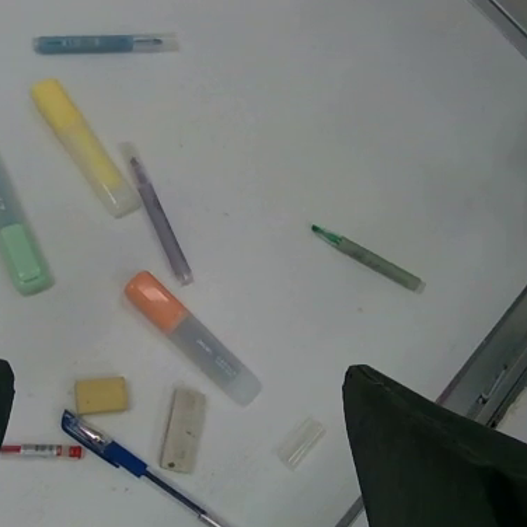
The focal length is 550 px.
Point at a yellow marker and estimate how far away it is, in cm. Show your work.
Position in the image: (52, 100)
Edge pixels: (39, 83), (129, 212)
Span in the image = √((129 − 39)² + (212 − 83)²) = 157 px
Physical span ≈ 11.7 cm
Distance from the camera = focal length × physical span ÷ span in the image = 550 × 11.7 ÷ 157 = 41.0 cm
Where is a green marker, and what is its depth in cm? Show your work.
Position in the image: (358, 252)
Edge pixels: (311, 227), (423, 288)
Span in the image = √((423 − 311)² + (288 − 227)²) = 128 px
Physical span ≈ 10.8 cm
Distance from the camera = focal length × physical span ÷ span in the image = 550 × 10.8 ÷ 128 = 46.4 cm
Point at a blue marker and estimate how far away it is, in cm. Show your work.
Position in the image: (105, 42)
Edge pixels: (34, 45), (177, 42)
Span in the image = √((177 − 34)² + (45 − 42)²) = 143 px
Physical span ≈ 12.0 cm
Distance from the camera = focal length × physical span ÷ span in the image = 550 × 12.0 ÷ 143 = 46.2 cm
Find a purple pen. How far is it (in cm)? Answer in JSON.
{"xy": [180, 267], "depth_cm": 40.3}
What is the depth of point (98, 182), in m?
0.406
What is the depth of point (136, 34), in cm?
46.2
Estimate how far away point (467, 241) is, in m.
0.484
